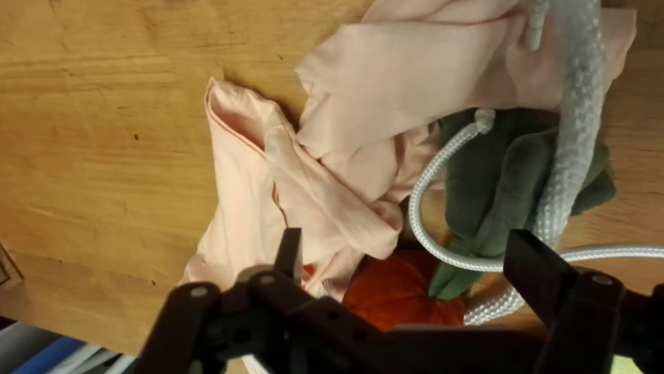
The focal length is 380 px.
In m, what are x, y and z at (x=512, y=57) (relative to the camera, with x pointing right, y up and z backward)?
(0.083, 0.061, -0.177)

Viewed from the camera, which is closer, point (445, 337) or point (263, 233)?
point (445, 337)

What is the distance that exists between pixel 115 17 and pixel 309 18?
0.140 metres

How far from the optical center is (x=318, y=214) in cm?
21.8

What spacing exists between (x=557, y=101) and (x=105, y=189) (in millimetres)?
362

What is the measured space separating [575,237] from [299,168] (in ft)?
0.553

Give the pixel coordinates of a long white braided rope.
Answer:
(572, 156)

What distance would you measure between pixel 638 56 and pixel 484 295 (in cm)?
16.6

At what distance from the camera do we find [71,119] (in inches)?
12.56

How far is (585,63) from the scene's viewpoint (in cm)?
13.7

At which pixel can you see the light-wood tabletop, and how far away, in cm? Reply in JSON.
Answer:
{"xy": [104, 156], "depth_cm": 32.8}

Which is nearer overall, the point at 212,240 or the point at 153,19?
the point at 153,19

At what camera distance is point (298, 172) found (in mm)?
217

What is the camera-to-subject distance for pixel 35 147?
0.354 metres

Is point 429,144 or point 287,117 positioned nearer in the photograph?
point 429,144

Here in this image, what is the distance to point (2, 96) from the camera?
0.335m

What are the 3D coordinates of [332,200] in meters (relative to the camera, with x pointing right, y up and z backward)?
(-0.001, -0.006, -0.209)

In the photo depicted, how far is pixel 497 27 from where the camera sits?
0.518ft

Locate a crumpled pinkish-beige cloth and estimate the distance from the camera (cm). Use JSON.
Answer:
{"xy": [358, 129], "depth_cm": 19.1}

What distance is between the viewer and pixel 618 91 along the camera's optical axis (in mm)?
184
